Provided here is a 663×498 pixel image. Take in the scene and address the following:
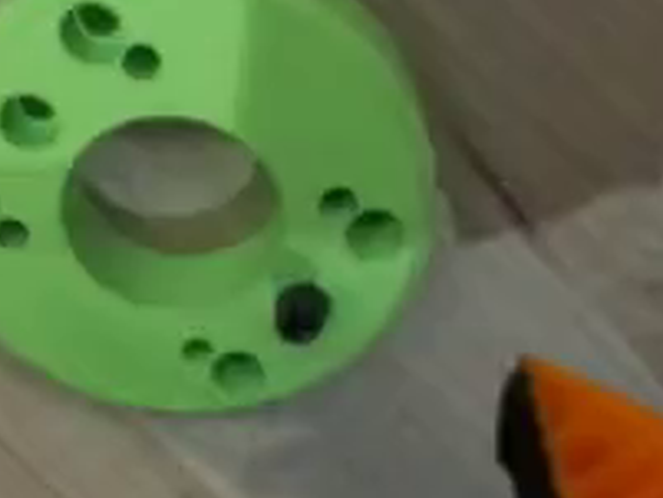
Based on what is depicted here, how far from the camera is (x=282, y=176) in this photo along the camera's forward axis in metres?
0.199

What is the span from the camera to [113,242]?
0.220 m

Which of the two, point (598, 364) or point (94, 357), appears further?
point (598, 364)

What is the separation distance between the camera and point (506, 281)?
9.22 inches

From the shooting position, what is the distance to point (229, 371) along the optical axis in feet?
0.737

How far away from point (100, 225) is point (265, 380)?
4.2 centimetres

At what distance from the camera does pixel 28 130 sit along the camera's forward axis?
0.198m

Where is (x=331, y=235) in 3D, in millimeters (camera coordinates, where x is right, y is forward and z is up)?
(0, 205, 2)

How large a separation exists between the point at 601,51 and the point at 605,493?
109 mm

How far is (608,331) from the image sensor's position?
240 millimetres

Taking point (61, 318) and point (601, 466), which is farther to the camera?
point (61, 318)

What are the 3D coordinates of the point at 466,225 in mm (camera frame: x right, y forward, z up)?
(25, 228, 4)

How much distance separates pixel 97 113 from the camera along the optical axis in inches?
7.59

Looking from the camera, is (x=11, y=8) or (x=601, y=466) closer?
(x=601, y=466)

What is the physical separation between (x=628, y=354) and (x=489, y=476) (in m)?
0.041

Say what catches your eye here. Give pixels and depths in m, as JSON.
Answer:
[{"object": "black screw", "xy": [301, 311], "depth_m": 0.212}]

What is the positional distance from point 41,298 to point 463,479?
10.2 cm

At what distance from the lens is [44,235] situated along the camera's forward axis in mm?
205
